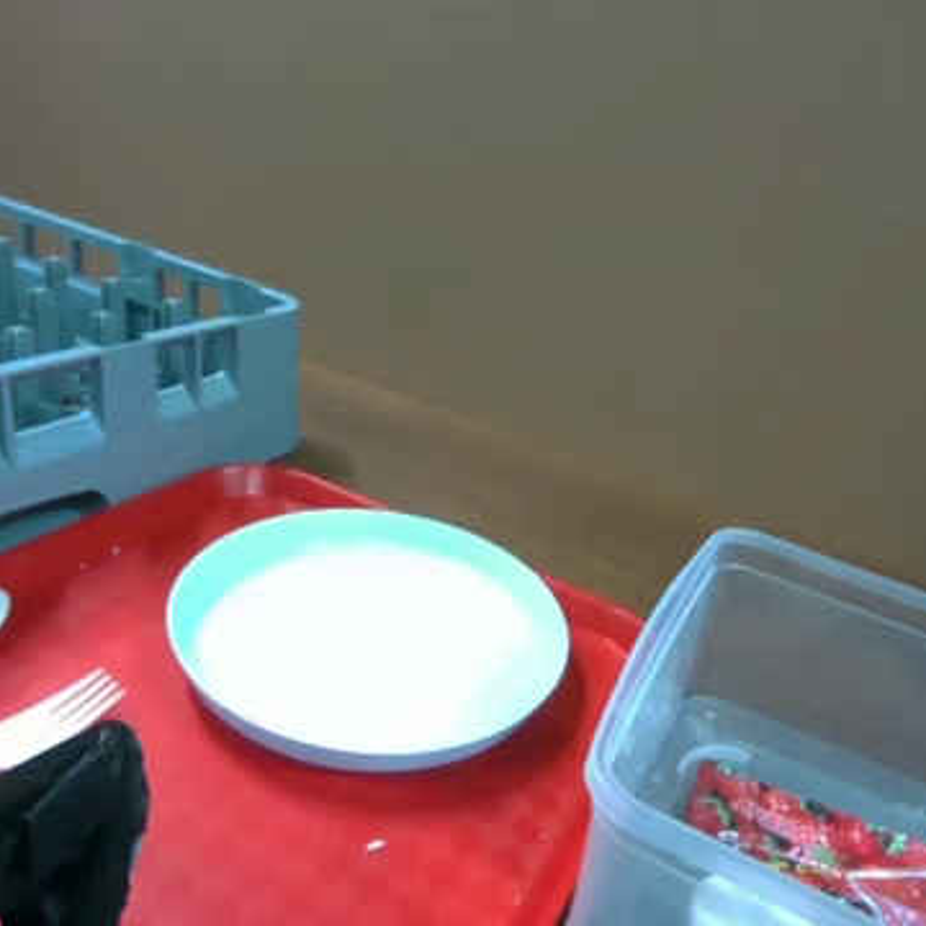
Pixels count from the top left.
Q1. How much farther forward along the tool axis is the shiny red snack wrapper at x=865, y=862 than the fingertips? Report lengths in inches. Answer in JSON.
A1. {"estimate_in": 6.1}

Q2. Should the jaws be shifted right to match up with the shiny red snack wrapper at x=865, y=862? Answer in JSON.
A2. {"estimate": true}

